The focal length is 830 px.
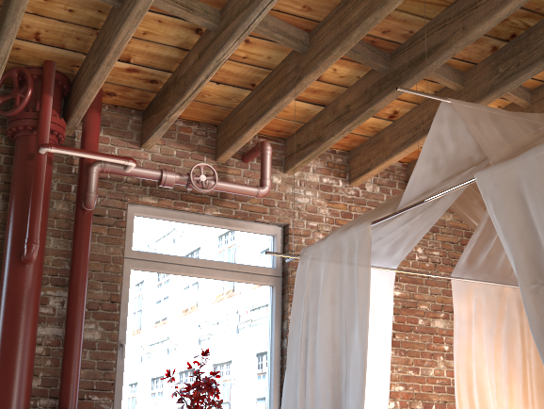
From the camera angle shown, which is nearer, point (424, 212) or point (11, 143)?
point (424, 212)

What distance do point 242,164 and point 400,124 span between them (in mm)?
1223

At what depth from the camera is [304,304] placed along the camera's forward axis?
4608mm

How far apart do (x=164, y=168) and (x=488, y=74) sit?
2.35m

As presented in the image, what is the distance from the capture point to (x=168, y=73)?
5.58 m

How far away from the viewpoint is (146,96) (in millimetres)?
5884

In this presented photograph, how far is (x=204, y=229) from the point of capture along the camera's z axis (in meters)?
6.20

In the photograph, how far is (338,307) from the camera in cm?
438

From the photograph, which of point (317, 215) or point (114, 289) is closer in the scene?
point (114, 289)

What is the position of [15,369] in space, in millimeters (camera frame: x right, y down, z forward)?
(-1546, 1000, 4945)

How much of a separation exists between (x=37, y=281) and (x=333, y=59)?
89.6 inches

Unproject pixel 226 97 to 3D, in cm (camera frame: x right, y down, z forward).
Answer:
(-33, -76, 591)

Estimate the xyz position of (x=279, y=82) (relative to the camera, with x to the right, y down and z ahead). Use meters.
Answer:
(0.04, -0.79, 5.42)

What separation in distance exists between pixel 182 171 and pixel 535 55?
8.44 feet

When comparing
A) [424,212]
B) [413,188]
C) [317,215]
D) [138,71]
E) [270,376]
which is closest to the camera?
[413,188]

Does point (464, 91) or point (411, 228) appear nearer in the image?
point (411, 228)

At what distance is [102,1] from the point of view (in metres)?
4.59

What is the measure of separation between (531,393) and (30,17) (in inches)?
156

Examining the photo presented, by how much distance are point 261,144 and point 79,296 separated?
1736 mm

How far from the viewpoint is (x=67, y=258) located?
220 inches

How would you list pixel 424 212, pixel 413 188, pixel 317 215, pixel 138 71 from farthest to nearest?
1. pixel 317 215
2. pixel 138 71
3. pixel 424 212
4. pixel 413 188

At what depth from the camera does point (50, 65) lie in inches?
212

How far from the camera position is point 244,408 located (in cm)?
597
